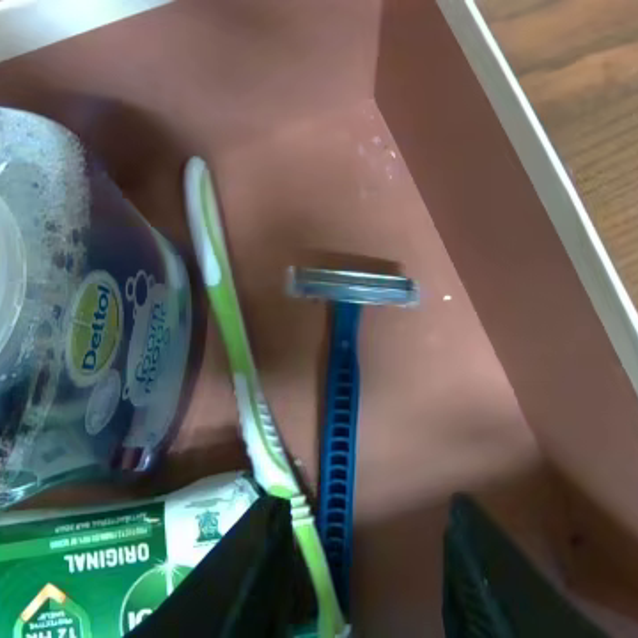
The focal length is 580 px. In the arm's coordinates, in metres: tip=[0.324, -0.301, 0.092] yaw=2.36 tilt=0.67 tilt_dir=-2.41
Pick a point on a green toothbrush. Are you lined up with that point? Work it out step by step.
Green toothbrush: pixel (275, 479)
Going straight down, the gripper lands at: (336, 484)
Gap right in the image ≈ -0.020 m
Gap up in the image ≈ 0.001 m
Image right, in the arm's axes = (cos(yaw), sin(yaw)) = (cos(2.36), sin(2.36)) = (-0.710, 0.704)
Image up, in the arm's axes = (-sin(yaw), cos(yaw)) = (-0.704, -0.710)
Move = gap right · image right + gap up · image up = -0.020 · (-0.710, 0.704) + 0.001 · (-0.704, -0.710) = (0.013, -0.015) m
New position = tip + move = (0.324, -0.301) + (0.013, -0.015) = (0.337, -0.316) m
Length of the move = √(0.013² + (-0.015)²) = 0.01985 m
Lined up (within 0.02 m)? 0.01985 < 0.02, so yes
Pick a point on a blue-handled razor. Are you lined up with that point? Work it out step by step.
Blue-handled razor: pixel (351, 289)
Going straight down, the gripper lands at: (336, 484)
Gap right in the image ≈ 0.004 m
Gap up in the image ≈ 0.064 m
Image right, in the arm's axes = (cos(yaw), sin(yaw)) = (cos(2.36), sin(2.36)) = (-0.710, 0.704)
Image up, in the arm's axes = (-sin(yaw), cos(yaw)) = (-0.704, -0.710)
Move = gap right · image right + gap up · image up = 0.004 · (-0.710, 0.704) + 0.064 · (-0.704, -0.710) = (-0.048, -0.043) m
New position = tip + move = (0.324, -0.301) + (-0.048, -0.043) = (0.276, -0.344) m
Length of the move = √((-0.048)² + (-0.043)²) = 0.064 m
Lined up (within 0.02 m)? 0.064 ≥ 0.02, so no
